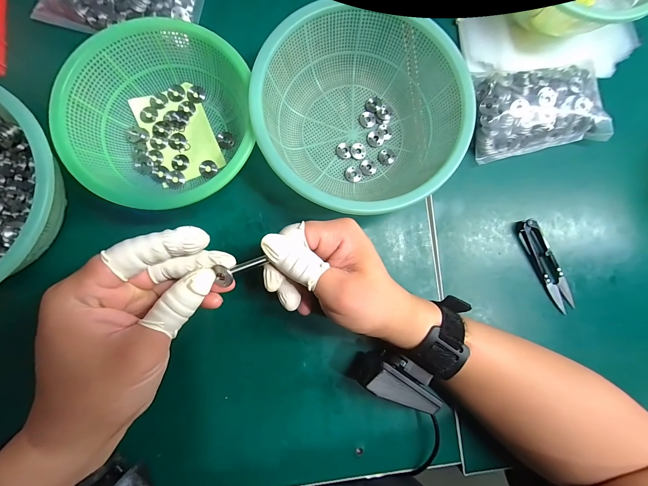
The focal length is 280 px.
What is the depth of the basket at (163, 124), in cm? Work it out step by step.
Endpoints: (47, 112), (249, 114)
Physical size ≈ 18.2 cm
Size in pixels = √((249 − 47)² + (114 − 112)²) = 202 px
Distance = focal length × physical size ÷ size in pixels = 280 × 18.2 ÷ 202 = 25.2 cm
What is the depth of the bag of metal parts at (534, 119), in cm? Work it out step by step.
Endpoints: (475, 143), (612, 119)
Physical size ≈ 14.9 cm
Size in pixels = √((612 − 475)² + (143 − 119)²) = 139 px
Distance = focal length × physical size ÷ size in pixels = 280 × 14.9 ÷ 139 = 30.0 cm
